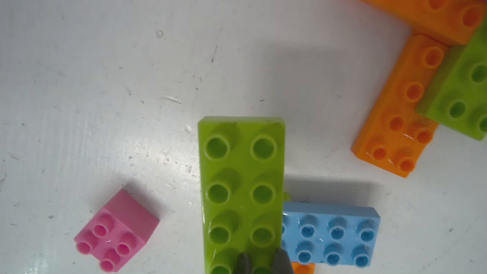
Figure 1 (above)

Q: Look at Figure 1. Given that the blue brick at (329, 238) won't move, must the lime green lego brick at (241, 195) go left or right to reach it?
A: right
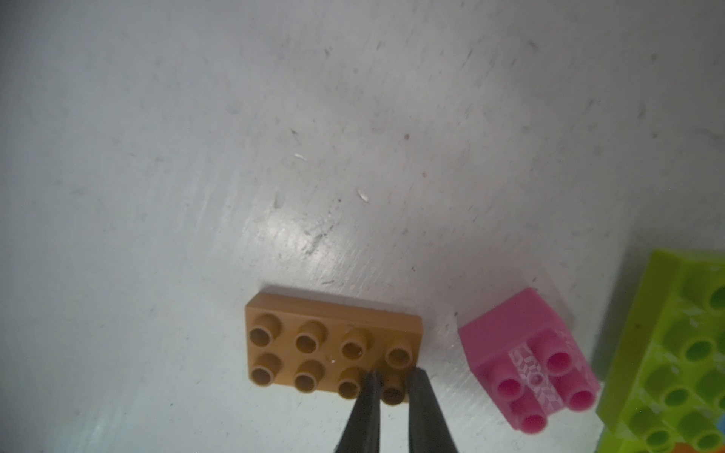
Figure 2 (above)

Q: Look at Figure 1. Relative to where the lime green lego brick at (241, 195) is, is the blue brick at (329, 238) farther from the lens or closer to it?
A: farther
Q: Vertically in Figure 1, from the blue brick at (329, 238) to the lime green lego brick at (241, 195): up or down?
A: up
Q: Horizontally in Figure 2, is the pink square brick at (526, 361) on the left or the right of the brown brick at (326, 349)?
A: right
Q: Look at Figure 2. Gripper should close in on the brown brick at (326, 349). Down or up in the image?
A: up
